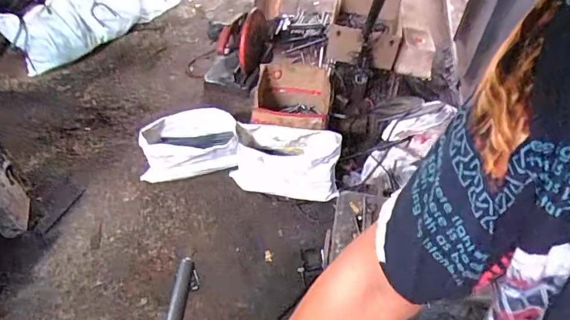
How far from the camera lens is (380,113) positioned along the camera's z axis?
2.017m

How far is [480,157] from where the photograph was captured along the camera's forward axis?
24.6 centimetres

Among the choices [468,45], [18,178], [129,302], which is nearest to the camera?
[129,302]

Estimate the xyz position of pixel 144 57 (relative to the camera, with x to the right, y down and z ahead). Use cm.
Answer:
(-90.5, -66.3, 265.4)

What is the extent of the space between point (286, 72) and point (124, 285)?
107.0cm

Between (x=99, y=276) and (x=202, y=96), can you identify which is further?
(x=202, y=96)

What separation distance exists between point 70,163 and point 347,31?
149.6 centimetres

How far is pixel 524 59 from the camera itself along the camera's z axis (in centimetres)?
21.5

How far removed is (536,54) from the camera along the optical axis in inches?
8.30

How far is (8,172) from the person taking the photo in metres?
1.504

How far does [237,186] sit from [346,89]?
74.9 cm

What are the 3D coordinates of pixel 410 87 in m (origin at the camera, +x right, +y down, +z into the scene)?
(0.681, -0.393, 2.246)

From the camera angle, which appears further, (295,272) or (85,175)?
(85,175)

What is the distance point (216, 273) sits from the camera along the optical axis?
57.61 inches

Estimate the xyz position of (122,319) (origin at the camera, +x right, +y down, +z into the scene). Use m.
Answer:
(-0.534, 0.523, 1.354)

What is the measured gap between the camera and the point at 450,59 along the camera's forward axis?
7.906 ft

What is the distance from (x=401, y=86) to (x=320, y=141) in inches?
34.28

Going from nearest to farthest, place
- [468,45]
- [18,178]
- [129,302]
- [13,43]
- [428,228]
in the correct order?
1. [428,228]
2. [129,302]
3. [18,178]
4. [468,45]
5. [13,43]

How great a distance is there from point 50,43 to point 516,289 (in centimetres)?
280.2

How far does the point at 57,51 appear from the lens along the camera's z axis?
2.496m

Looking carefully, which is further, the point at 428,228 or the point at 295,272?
the point at 295,272

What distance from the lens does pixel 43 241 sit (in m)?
1.526

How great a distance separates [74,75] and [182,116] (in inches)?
44.81
